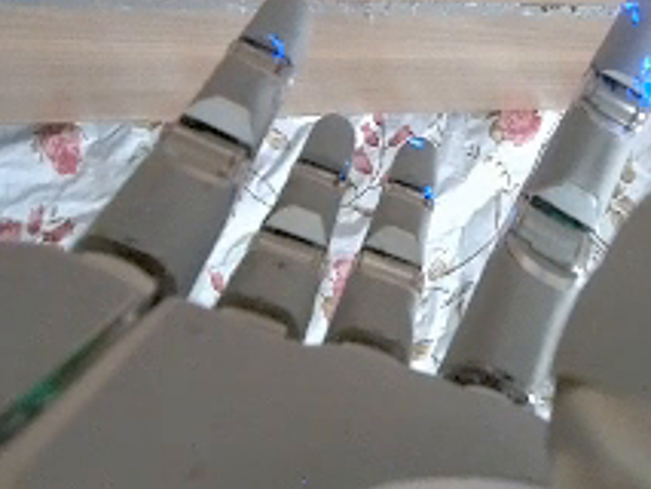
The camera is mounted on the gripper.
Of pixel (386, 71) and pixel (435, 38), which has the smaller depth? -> Pixel (435, 38).
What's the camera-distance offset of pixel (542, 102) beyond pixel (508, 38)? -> Approximately 18.7 centimeters.
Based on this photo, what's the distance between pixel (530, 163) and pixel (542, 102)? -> Approximately 6.3 centimeters.
